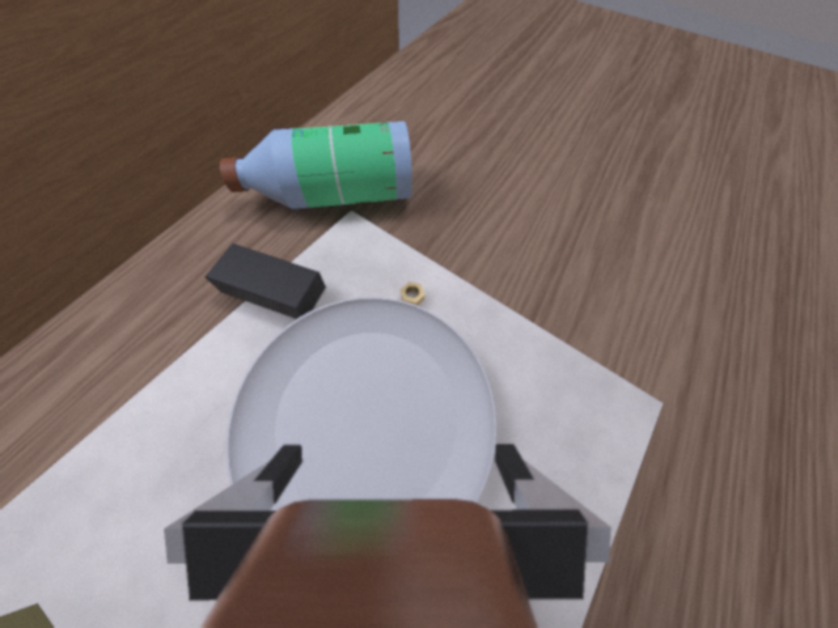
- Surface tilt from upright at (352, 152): 56°
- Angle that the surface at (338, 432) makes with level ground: 0°
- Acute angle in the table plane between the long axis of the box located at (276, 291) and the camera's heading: 74°
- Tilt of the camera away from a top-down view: 27°
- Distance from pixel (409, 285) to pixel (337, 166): 0.124 m
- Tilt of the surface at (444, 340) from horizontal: 35°
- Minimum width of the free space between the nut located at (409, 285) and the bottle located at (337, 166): 0.096 m
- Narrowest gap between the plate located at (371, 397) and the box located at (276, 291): 0.005 m
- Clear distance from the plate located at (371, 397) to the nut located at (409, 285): 0.010 m
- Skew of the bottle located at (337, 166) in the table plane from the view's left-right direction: 9°
